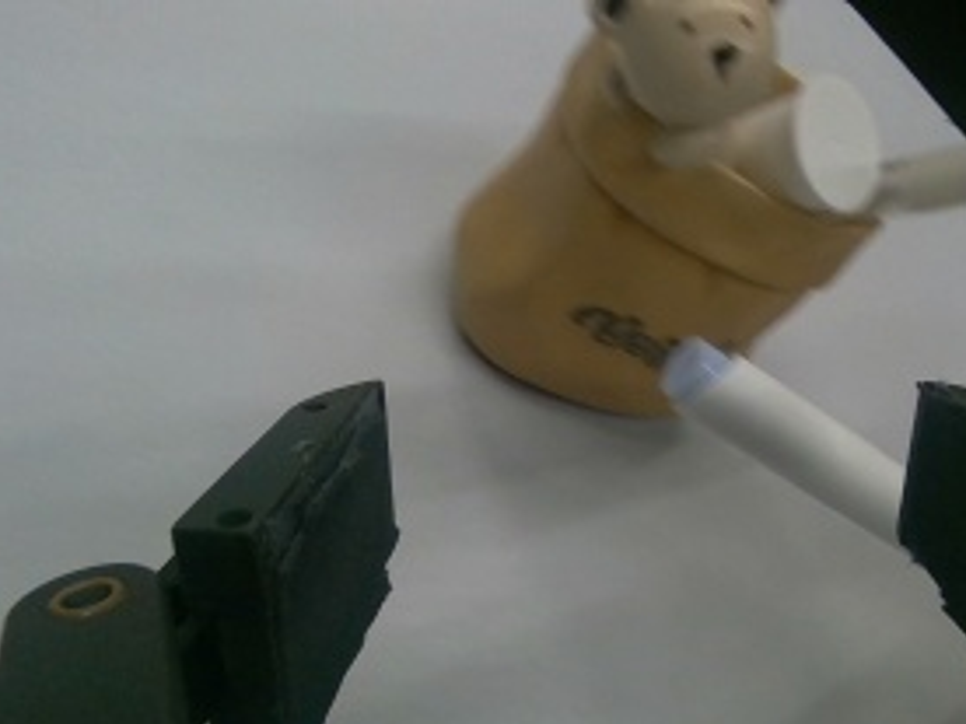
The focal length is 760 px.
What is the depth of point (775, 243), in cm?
15.6
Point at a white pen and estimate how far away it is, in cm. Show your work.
Pixel: (722, 393)
Opposite edges: (773, 467), (811, 408)
Size in the image = √((811 − 773)² + (467 − 408)²) = 70 px
True size ≈ 1.1 cm
Distance = focal length × true size ÷ size in the image = 760 × 1.1 ÷ 70 = 11.9 cm
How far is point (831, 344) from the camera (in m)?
0.285
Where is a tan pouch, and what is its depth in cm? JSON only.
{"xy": [628, 253], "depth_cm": 16.0}
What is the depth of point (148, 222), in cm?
17.3
